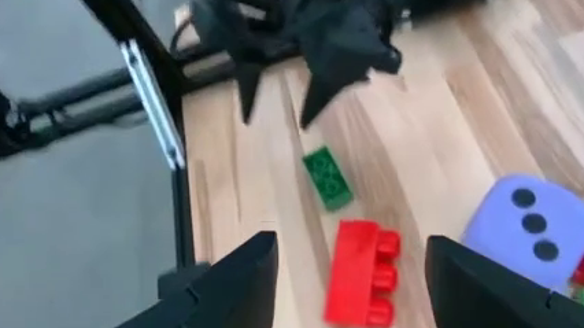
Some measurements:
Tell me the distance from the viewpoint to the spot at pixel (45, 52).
The camera is 227 centimetres from the spot at pixel (45, 52).
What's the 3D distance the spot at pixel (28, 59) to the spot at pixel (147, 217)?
My estimate is 129 centimetres.
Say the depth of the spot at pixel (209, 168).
About 53 centimetres from the camera.
